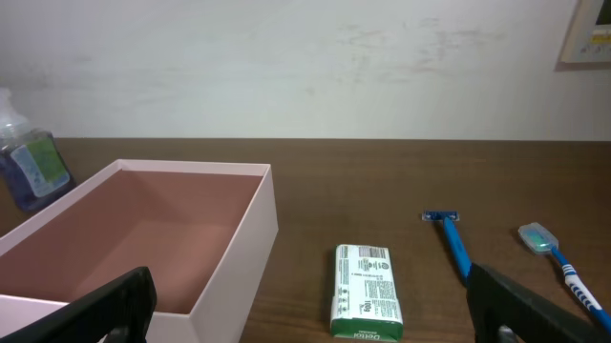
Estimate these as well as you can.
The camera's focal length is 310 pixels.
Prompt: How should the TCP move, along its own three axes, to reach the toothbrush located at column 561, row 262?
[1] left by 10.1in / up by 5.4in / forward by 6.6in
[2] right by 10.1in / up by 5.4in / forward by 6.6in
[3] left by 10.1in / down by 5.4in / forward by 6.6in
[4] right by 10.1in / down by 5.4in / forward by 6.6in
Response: [4] right by 10.1in / down by 5.4in / forward by 6.6in

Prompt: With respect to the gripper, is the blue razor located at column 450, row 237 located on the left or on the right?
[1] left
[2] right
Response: [2] right

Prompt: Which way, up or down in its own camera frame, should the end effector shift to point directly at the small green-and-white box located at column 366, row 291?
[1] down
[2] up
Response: [1] down

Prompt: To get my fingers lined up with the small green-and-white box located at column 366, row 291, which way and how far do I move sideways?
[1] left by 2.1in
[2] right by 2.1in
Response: [2] right by 2.1in

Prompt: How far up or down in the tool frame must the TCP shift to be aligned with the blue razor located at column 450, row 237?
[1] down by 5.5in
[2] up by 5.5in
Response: [1] down by 5.5in

